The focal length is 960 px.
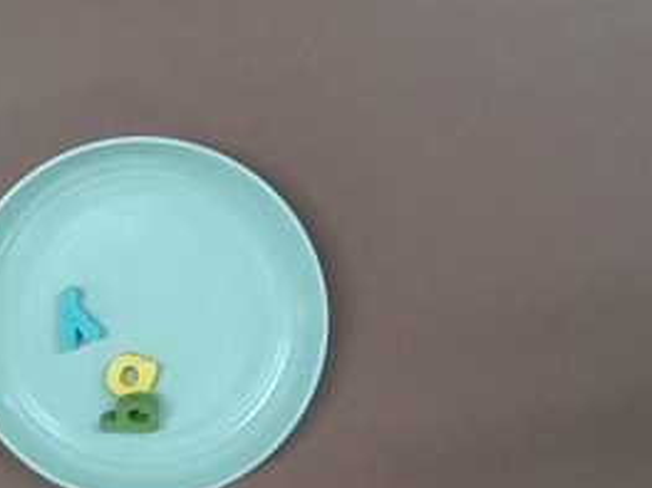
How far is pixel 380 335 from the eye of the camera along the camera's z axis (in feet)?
1.791

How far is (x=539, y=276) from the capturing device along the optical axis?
1.827 ft

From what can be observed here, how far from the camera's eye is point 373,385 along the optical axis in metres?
0.547

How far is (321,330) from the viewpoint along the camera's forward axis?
51.9 cm

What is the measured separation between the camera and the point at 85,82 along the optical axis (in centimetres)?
51.6

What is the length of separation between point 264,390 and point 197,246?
0.290 feet

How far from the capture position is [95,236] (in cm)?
51.4

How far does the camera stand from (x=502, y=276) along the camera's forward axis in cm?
55.4

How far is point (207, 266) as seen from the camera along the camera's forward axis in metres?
0.524

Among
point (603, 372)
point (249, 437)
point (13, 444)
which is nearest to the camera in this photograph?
point (13, 444)

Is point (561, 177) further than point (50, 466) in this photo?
Yes

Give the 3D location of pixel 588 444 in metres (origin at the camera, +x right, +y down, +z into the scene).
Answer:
(0.151, 0.117, 0.566)

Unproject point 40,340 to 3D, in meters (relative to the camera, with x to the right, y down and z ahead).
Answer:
(-0.157, 0.053, 0.512)

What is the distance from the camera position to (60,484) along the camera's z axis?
50.0 cm

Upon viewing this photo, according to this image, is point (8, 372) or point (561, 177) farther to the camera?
point (561, 177)

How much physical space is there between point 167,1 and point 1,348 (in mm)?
208

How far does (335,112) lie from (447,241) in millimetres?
95

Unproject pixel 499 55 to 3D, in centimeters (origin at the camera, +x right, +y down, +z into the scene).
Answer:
(9.3, -10.2, 54.7)

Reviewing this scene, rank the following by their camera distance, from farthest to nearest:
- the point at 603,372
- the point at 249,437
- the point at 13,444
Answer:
the point at 603,372, the point at 249,437, the point at 13,444

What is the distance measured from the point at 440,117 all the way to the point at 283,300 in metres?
0.133

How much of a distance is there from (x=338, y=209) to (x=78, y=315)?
155mm

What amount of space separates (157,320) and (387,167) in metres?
0.153
